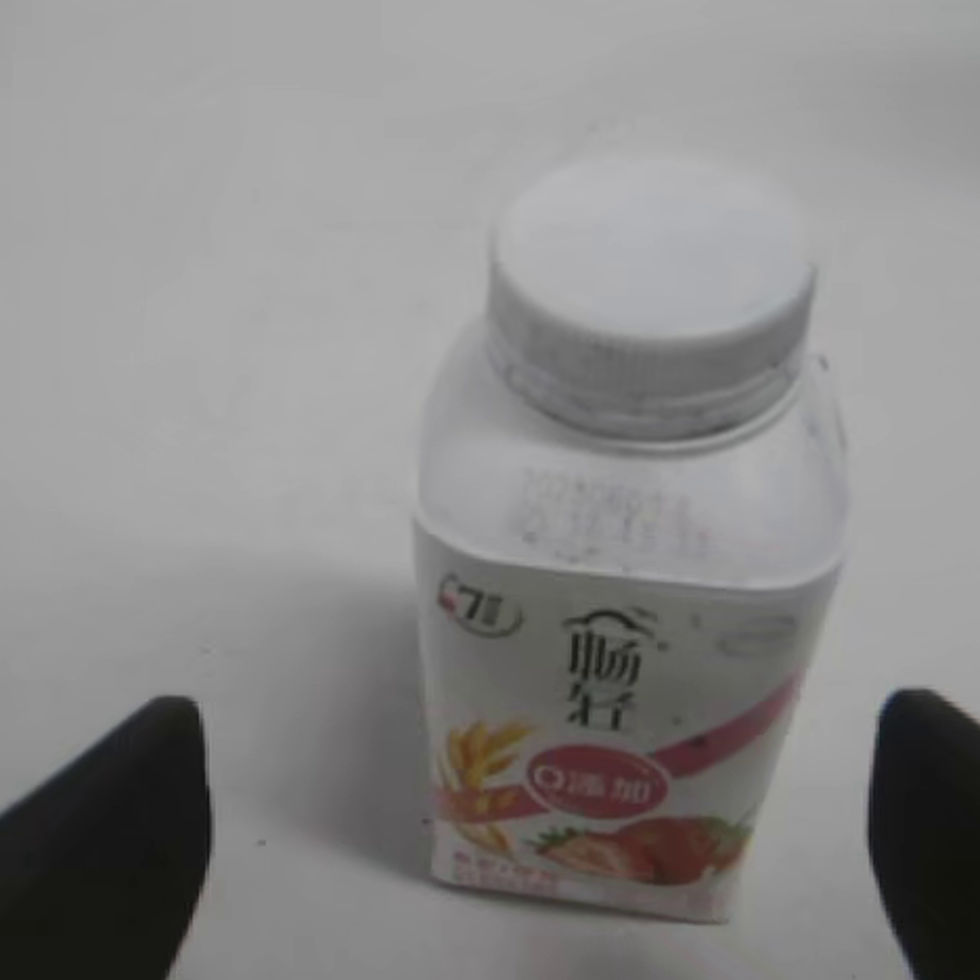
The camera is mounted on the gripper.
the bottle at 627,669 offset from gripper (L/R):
right 0.011 meters
